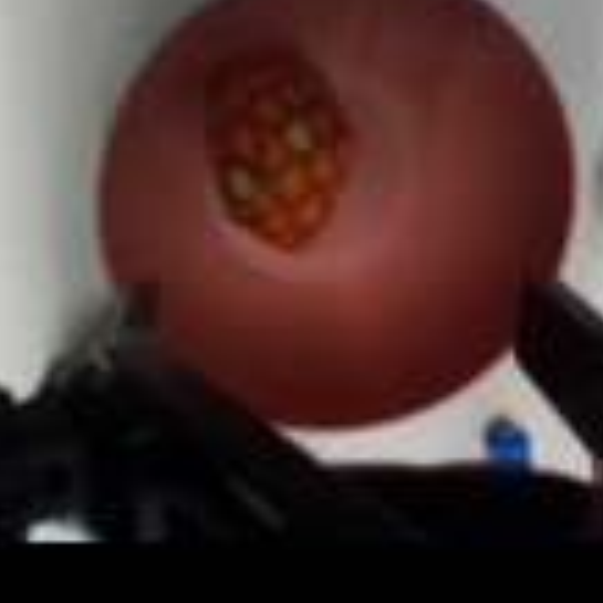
Pixel [268, 390] closer than 0.6 m to the lens? Yes or no? yes
If I drew a straight line from pixel [268, 390] to pixel [24, 273], how long would it be? Roughly is fine. 0.12 m
Check the photo: how much farther is pixel [362, 445] than pixel [24, 273]? Roughly is fine. 0.06 m
